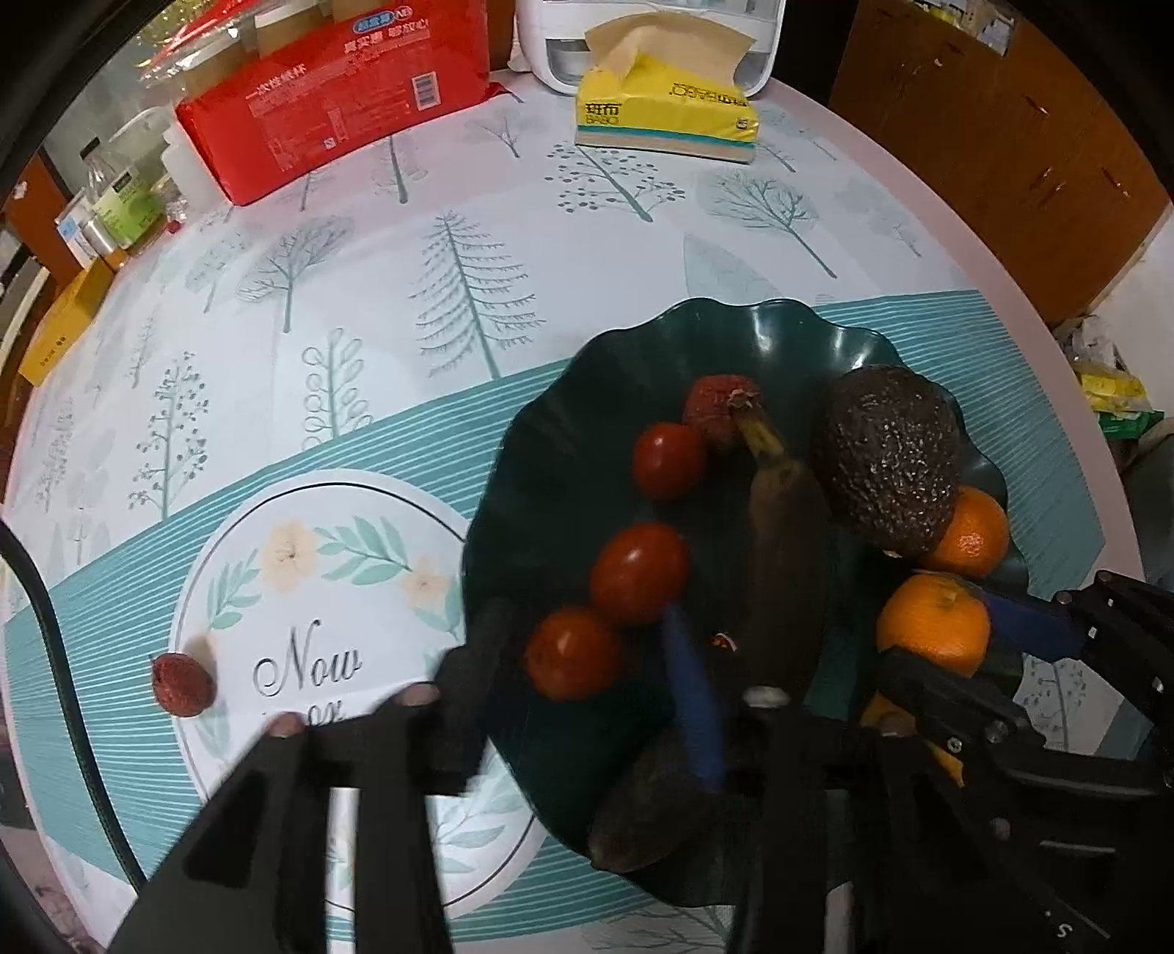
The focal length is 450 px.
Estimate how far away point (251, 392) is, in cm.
19.2
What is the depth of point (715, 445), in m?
0.153
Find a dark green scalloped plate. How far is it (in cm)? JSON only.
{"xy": [560, 492], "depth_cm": 15.4}
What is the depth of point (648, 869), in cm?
10.2
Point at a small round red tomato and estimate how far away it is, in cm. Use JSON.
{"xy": [670, 452], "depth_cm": 14.9}
